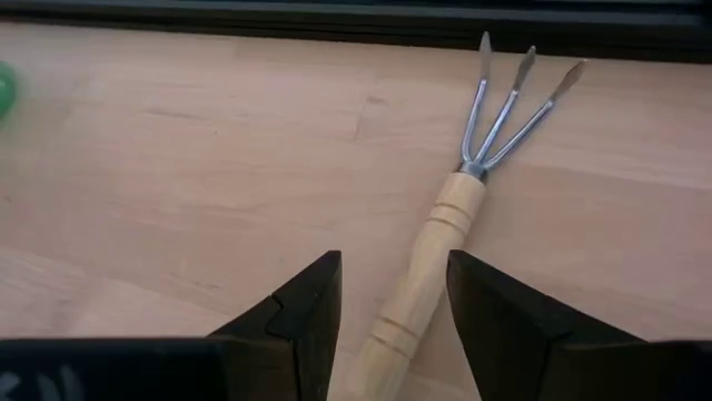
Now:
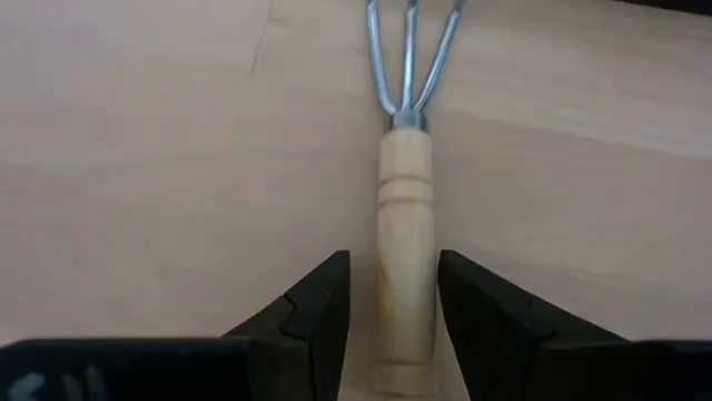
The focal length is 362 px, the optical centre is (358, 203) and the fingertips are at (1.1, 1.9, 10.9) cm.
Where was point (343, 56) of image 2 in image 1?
[437, 124]
